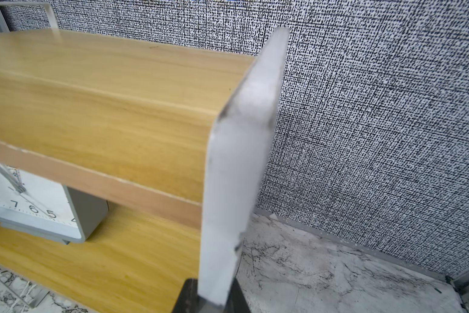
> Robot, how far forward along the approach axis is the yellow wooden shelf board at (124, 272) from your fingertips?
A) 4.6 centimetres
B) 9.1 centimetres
B
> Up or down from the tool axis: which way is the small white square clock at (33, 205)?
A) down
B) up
A
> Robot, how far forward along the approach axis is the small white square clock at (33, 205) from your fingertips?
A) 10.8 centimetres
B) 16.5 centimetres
A
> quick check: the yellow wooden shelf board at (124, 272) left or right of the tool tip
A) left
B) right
A
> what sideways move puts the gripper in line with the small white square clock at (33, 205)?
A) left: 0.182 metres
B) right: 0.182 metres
A
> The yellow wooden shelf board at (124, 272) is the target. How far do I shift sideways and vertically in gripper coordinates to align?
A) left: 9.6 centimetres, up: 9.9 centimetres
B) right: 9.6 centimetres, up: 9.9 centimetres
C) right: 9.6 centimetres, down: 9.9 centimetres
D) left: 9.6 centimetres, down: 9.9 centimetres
D
